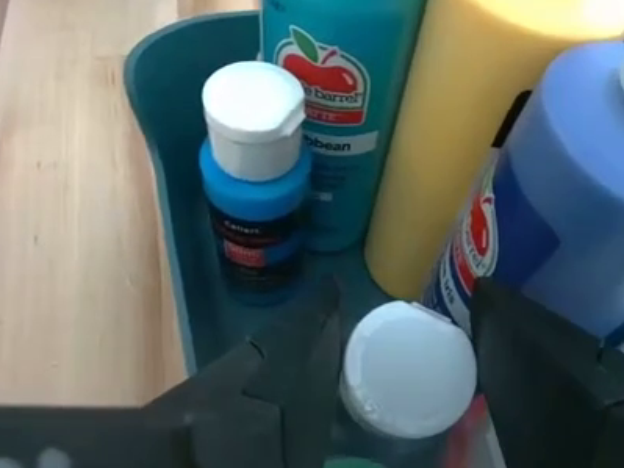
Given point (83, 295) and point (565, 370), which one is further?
point (83, 295)

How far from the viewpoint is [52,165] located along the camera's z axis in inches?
9.85

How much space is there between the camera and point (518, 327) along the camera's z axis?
0.247 ft

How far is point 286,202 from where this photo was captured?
0.156 meters

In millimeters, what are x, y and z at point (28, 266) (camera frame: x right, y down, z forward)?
(-115, 14, 221)

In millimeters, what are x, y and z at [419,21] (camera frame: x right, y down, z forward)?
(29, -56, 133)

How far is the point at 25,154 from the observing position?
0.253 m

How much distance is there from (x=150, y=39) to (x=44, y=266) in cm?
10.5

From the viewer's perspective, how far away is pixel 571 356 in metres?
0.065

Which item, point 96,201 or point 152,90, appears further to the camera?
point 96,201

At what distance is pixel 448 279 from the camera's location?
14.0 centimetres

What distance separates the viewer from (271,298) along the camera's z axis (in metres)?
0.205

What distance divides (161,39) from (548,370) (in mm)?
166

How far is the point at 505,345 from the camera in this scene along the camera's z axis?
8.0 cm

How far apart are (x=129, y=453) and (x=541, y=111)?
0.088 m

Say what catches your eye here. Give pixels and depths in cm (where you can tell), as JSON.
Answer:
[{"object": "tray", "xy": [160, 146], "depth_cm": 19.2}, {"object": "white cap", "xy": [408, 370]}]

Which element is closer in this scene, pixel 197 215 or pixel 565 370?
pixel 565 370

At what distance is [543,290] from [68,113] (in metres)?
0.248
